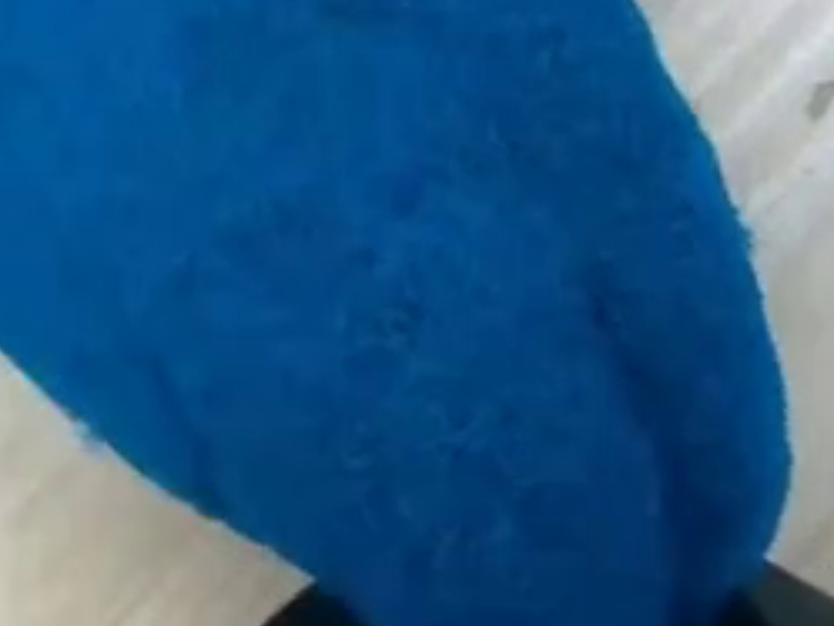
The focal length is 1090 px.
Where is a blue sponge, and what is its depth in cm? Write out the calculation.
Pixel: (567, 600)
Opposite edges: (113, 444), (746, 235)
Size in the image = √((746 - 113)² + (444 - 235)²) = 667 px
Physical size ≈ 4.9 cm
Depth = focal length × physical size / size in the image = 1090 × 4.9 / 667 = 8.0 cm
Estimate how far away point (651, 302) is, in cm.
7.8
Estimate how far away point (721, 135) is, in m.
0.100
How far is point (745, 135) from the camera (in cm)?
10.0
